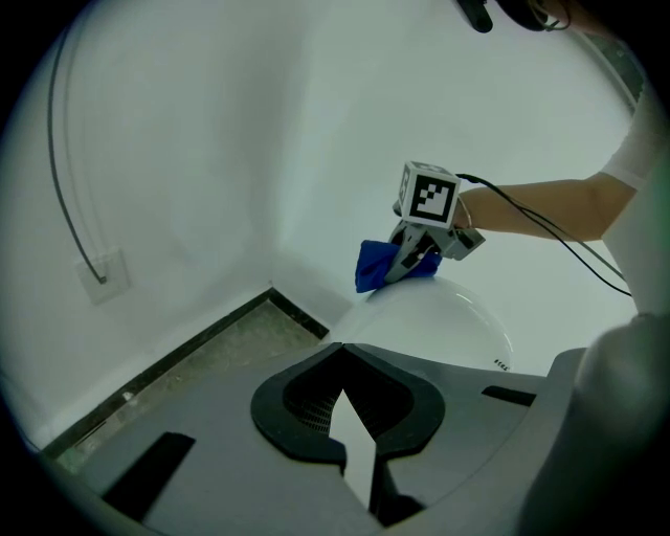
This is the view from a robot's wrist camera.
Checking: how far is the blue cloth at x=376, y=266 from pixel x=249, y=353?
(A) 89.1 centimeters
(B) 59.9 centimeters
(C) 40.2 centimeters
(D) 132.7 centimeters
B
Checking: how far is pixel x=409, y=284 from pixel x=281, y=158?
(A) 48.9 centimeters
(B) 227.2 centimeters
(C) 22.7 centimeters
(D) 105.4 centimeters
A
Checking: how far is pixel x=376, y=261 from pixel x=283, y=237?
(A) 51.1 centimeters
(B) 82.7 centimeters
(C) 31.6 centimeters
A
Checking: how far is pixel x=377, y=222 from pixel x=230, y=207?
(A) 119.8 centimeters
(B) 45.3 centimeters
(C) 73.6 centimeters
(D) 194.9 centimeters
B
Please report how much more distance separates the camera from pixel x=281, y=158 than from the blue cloth at x=376, y=266.
(A) 8.1 centimeters
(B) 13.9 centimeters
(C) 23.7 centimeters
B
